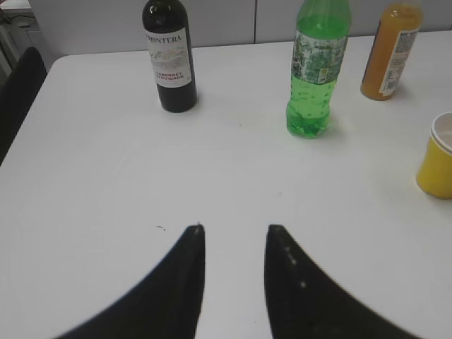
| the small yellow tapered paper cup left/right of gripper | right |
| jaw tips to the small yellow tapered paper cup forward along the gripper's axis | 10.7 inches |
